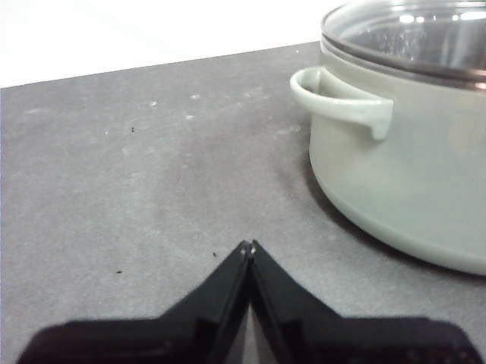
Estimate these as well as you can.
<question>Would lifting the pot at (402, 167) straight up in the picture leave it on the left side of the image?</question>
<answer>No</answer>
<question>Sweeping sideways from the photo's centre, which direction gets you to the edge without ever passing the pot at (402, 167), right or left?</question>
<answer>Left</answer>
